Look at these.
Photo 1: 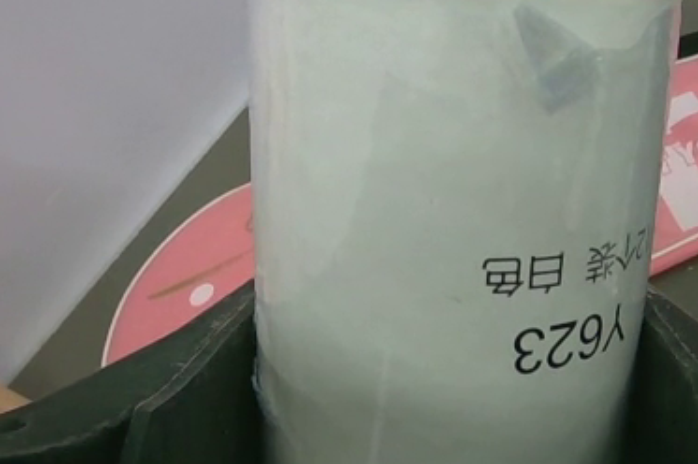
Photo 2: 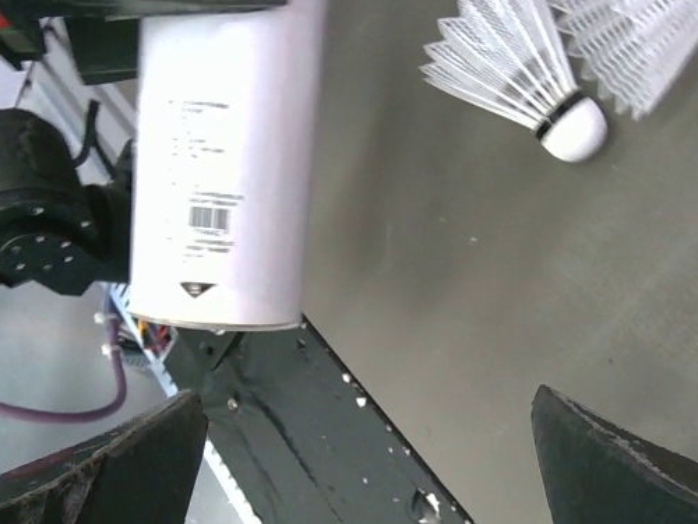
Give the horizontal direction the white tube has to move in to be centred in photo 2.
right
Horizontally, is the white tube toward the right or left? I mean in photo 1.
right
